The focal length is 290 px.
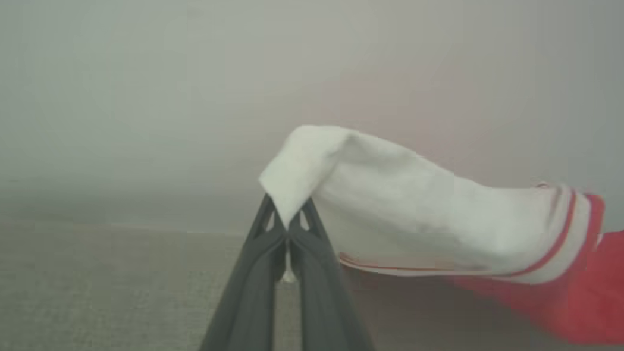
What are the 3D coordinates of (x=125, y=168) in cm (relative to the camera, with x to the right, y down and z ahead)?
(-26.7, -1.1, 40.1)

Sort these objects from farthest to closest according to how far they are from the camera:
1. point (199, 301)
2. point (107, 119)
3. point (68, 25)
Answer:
1. point (107, 119)
2. point (68, 25)
3. point (199, 301)

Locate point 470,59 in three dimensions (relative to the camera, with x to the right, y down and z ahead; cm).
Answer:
(18.5, -13.6, 34.3)

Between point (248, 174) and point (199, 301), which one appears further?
point (248, 174)

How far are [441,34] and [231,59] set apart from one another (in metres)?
0.24

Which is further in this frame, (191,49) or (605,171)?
(605,171)

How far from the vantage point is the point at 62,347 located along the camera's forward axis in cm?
17.4

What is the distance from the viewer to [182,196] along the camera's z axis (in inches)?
17.16

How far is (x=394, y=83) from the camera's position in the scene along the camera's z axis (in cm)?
35.3

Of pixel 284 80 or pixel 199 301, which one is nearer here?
pixel 199 301

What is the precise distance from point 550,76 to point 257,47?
36.2 centimetres

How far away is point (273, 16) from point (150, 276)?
27.7 cm

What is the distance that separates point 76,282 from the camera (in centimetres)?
21.1

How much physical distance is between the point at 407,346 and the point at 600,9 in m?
0.42

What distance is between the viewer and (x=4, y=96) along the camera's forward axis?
328mm

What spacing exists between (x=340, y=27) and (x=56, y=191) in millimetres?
418

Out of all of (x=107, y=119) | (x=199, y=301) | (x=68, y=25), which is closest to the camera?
(x=199, y=301)

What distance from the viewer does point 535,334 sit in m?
0.28

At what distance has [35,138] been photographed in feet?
1.19

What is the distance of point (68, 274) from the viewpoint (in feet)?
0.71

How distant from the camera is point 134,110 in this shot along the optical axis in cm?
35.1

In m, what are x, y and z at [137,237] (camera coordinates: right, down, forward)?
(-0.163, 0.058, 0.263)

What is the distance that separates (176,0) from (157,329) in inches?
11.92
